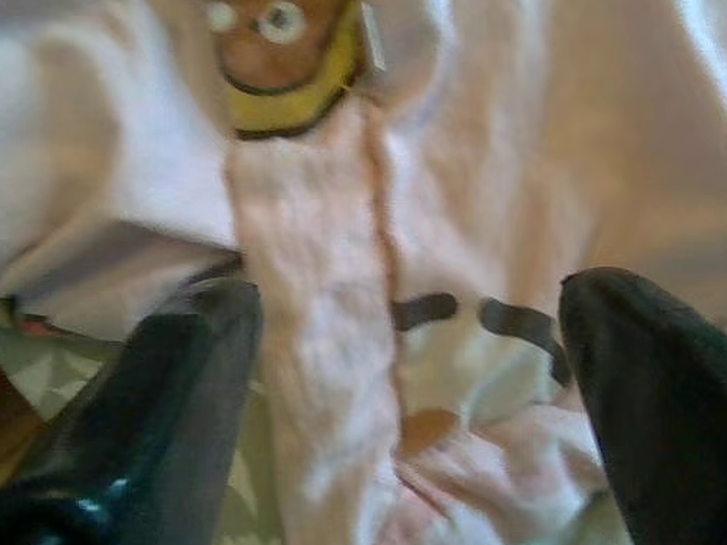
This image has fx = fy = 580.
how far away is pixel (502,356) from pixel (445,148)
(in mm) 66
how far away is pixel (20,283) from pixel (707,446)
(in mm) 170
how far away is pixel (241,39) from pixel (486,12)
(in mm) 71
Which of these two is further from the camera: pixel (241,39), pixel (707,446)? pixel (241,39)
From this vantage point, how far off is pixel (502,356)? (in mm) 176
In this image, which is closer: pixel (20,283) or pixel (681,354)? pixel (681,354)
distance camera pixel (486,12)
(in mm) 165
